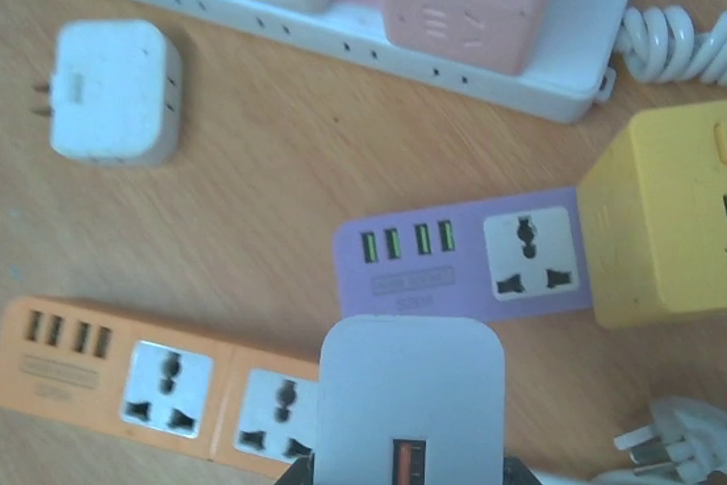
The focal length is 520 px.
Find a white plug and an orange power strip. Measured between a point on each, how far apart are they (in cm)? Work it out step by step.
White plug: pixel (116, 79), depth ~ 23.5 cm
Orange power strip: pixel (99, 368), depth ~ 21.2 cm
Offset in the image plane ~ 13.0 cm
Depth offset = 23.5 - 21.2 = 2.3 cm
Distance = sqrt(offset in the image plane**2 + depth offset**2) = sqrt(13.0**2 + 2.3**2) = 13.2 cm
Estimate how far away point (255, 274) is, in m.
0.24
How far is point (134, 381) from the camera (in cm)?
21.1
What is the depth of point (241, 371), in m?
0.21
